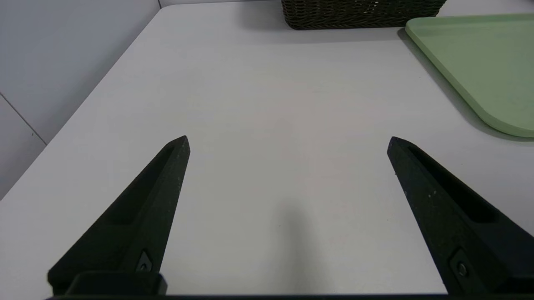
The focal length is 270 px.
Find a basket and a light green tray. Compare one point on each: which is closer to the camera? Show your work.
Basket: at (308, 13), depth ≈ 41.6 cm
Light green tray: at (477, 47), depth ≈ 36.3 cm
Depths: 36.3 < 41.6
Closer: light green tray
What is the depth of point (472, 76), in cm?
31.5
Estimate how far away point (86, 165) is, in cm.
24.5
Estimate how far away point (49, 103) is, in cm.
30.1
